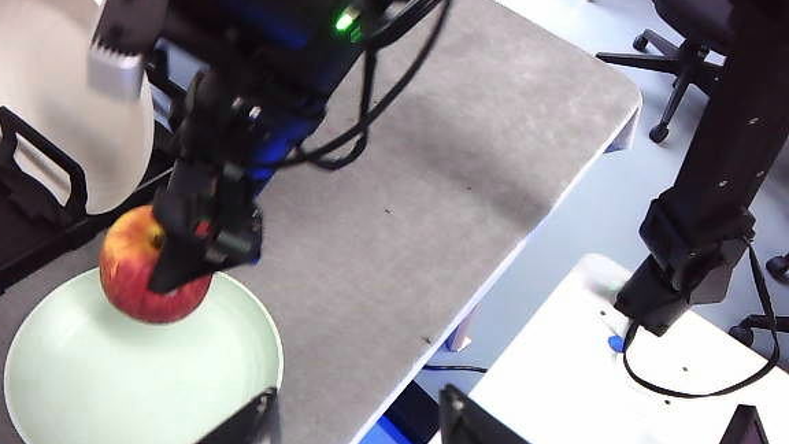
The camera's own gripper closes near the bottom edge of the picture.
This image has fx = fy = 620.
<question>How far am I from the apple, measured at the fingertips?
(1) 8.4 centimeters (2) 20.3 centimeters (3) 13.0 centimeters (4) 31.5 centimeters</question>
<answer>(4) 31.5 centimeters</answer>
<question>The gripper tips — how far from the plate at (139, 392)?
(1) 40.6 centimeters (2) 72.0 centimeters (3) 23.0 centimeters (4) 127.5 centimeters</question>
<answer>(1) 40.6 centimeters</answer>
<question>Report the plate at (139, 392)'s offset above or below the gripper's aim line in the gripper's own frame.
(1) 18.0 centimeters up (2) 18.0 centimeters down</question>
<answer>(2) 18.0 centimeters down</answer>
